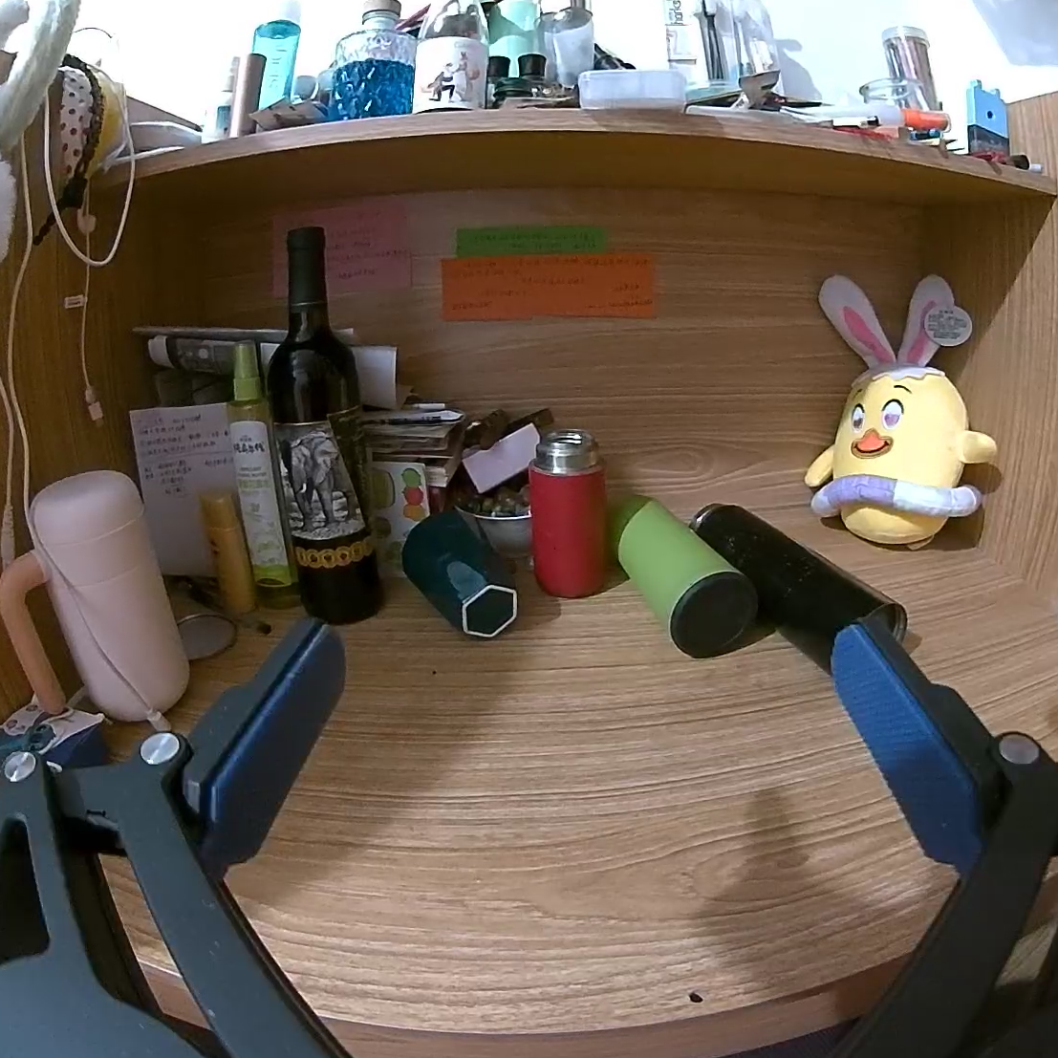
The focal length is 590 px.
Which way along the image's horizontal axis does the yellow plush chick need to go to meet the wine bottle @ (x=323, y=449)? Reply with left or right. left
Toward the pink jug: must the red cup @ (x=567, y=511) shift left or right in the frame? left
If the gripper picked up the yellow plush chick, would it bring it closer to the camera or farther from the camera to place it at the pink jug? closer
What camera-frame translation would place the spray bottle @ (x=251, y=478) exactly where the wine bottle @ (x=323, y=449) is (left/right, up/down, forward/back)? 7.8 cm to the right; 2.2 cm up; 2.5 cm back
Getting the dark teal hexagonal cup @ (x=459, y=573) to the green cup @ (x=681, y=575) means moving it which way on screen, right or left? right
